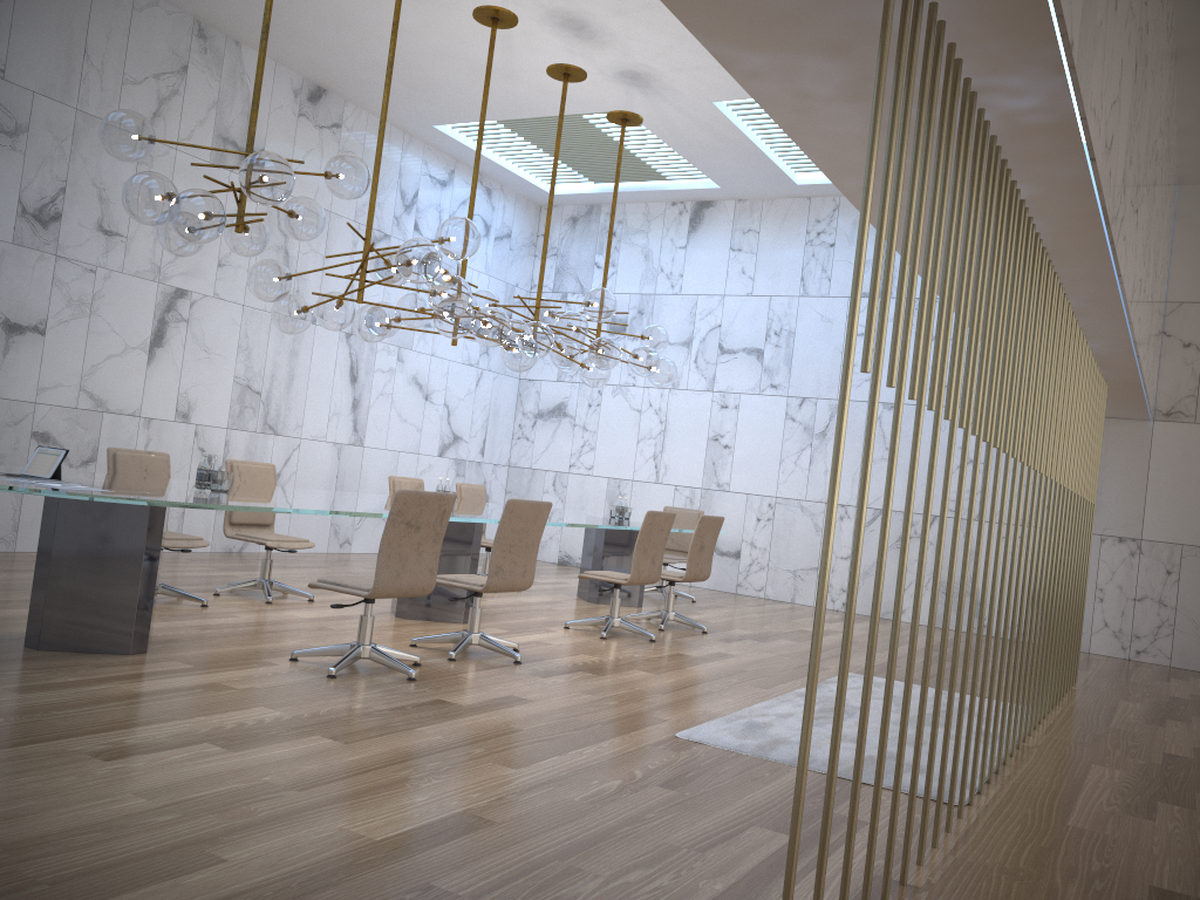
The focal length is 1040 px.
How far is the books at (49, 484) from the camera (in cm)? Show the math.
Opposite edges: (6, 480), (91, 487)
Actual size ≈ 39.1 cm
Size in the image = sqrt((91 - 6)^2 + (487 - 480)^2) = 85 px
Distance = focal length * actual size / size in the image = 1040 * 39.1 / 85 = 478.4 cm
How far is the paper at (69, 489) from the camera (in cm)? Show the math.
Opposite edges: (39, 483), (110, 494)
Actual size ≈ 32.9 cm
Size in the image = sqrt((110 - 39)^2 + (494 - 483)^2) = 72 px
Distance = focal length * actual size / size in the image = 1040 * 32.9 / 72 = 475.2 cm
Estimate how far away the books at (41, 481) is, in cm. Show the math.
Opposite edges: (13, 479), (76, 483)
Actual size ≈ 29.3 cm
Size in the image = sqrt((76 - 13)^2 + (483 - 479)^2) = 63 px
Distance = focal length * actual size / size in the image = 1040 * 29.3 / 63 = 483.7 cm
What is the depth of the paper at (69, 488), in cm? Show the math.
Opposite edges: (38, 483), (113, 493)
Actual size ≈ 34.0 cm
Size in the image = sqrt((113 - 38)^2 + (493 - 483)^2) = 76 px
Distance = focal length * actual size / size in the image = 1040 * 34.0 / 76 = 465.3 cm
